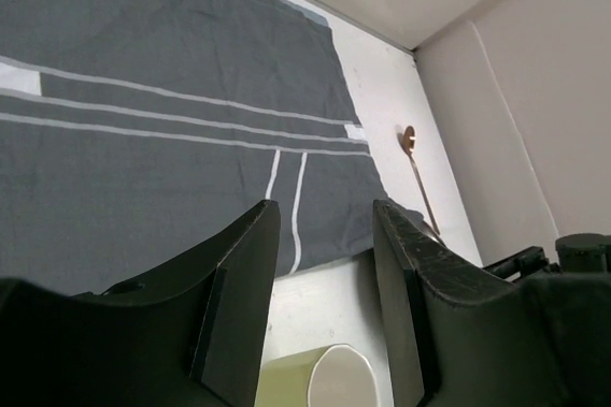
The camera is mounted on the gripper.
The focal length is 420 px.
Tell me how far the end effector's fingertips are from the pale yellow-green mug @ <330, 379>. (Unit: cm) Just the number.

27.0

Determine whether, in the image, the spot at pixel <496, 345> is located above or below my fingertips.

below

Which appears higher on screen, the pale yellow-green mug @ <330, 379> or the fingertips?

the fingertips

